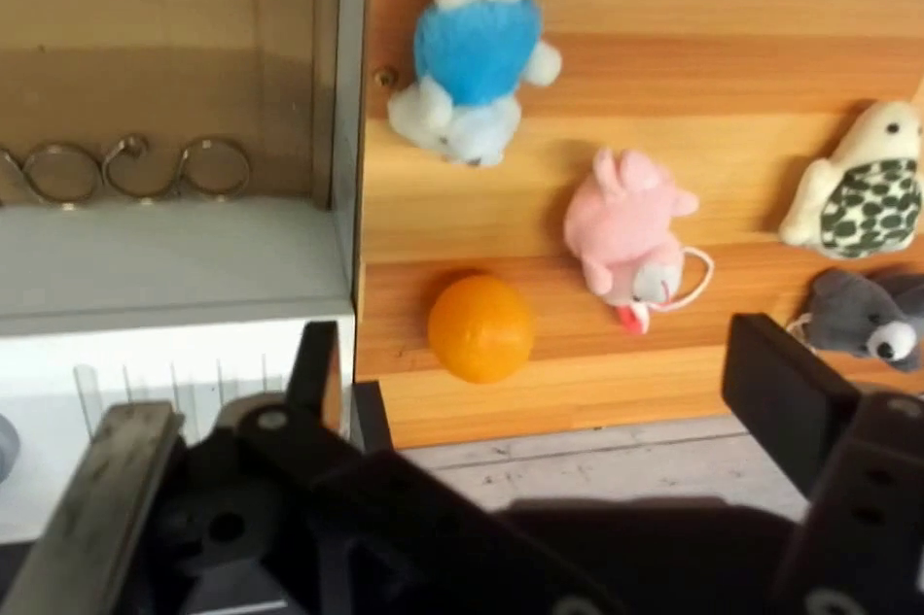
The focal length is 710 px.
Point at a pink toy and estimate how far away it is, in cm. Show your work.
Location: (624, 217)
Endpoints: (583, 180), (681, 283)
Span in pixels = √((681 − 583)² + (283 − 180)²) = 142 px
Actual span ≈ 5.6 cm
Distance = focal length × actual span ÷ span in pixels = 710 × 5.6 ÷ 142 = 28.0 cm
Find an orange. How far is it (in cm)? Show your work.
Location: (479, 328)
Endpoints: (480, 274), (480, 384)
Span in pixels = 384 − 274 = 110 px
Actual span ≈ 4.4 cm
Distance = focal length × actual span ÷ span in pixels = 710 × 4.4 ÷ 110 = 28.4 cm
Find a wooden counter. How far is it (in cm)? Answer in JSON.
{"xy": [722, 4], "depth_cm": 24.8}
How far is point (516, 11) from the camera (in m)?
0.214
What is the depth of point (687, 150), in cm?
27.9
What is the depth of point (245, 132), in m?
0.361
